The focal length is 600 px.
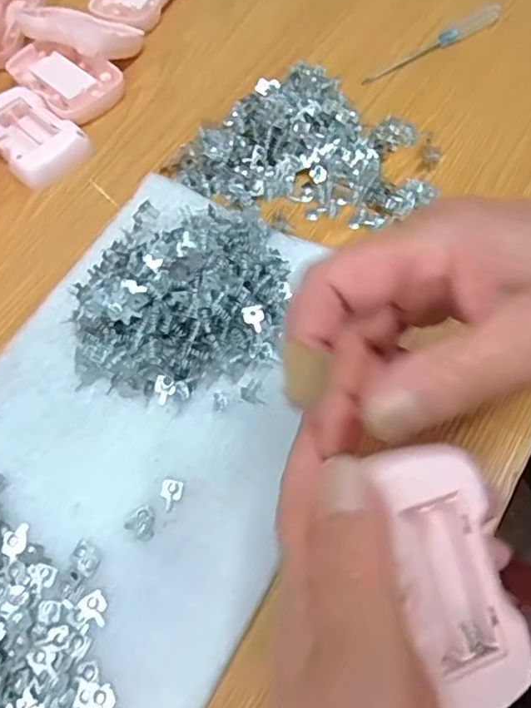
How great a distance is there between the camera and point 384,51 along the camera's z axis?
20.22 inches

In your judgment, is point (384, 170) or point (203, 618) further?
point (384, 170)

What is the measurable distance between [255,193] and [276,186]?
14 millimetres

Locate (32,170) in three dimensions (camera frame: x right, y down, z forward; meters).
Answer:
(-0.155, -0.122, 0.397)

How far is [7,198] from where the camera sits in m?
0.40

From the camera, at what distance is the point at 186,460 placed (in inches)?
11.62

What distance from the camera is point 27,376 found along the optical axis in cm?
32.7

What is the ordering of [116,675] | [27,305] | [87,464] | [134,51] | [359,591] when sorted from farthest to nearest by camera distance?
1. [134,51]
2. [27,305]
3. [87,464]
4. [116,675]
5. [359,591]

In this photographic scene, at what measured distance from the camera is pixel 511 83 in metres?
0.40

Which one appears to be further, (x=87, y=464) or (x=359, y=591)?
(x=87, y=464)

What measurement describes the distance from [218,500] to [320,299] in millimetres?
131

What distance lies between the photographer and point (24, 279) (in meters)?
0.37

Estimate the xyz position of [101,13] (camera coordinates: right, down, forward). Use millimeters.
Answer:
(-131, -271, 469)

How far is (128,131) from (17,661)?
1.085 feet

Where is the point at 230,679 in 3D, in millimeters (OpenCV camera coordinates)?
(-15, 136, 256)

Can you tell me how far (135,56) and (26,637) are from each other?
1.292 feet

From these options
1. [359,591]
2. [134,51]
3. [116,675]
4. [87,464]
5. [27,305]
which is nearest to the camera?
[359,591]

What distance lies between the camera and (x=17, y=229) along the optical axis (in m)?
0.39

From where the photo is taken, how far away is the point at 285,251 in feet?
1.13

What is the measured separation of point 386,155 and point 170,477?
24.5 cm

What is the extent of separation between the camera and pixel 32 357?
1.091 feet
